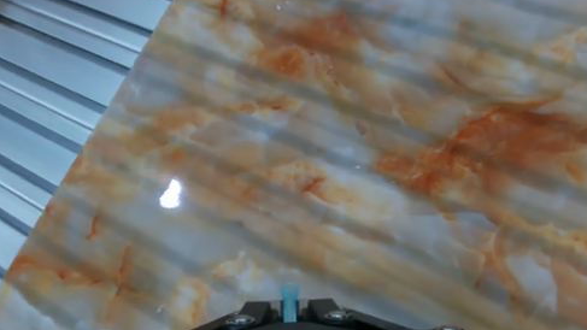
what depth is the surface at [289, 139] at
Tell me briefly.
I'd estimate 42.2 centimeters.

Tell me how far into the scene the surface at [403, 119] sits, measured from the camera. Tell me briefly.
I'd estimate 40.1 centimeters.

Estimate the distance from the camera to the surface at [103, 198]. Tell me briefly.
I'd say 45.3 centimeters.

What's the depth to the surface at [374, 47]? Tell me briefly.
That's 42.6 centimeters.

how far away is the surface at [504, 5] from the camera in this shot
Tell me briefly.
About 40.7 centimeters.

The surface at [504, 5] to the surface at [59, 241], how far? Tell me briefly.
Just about 39.6 centimeters.

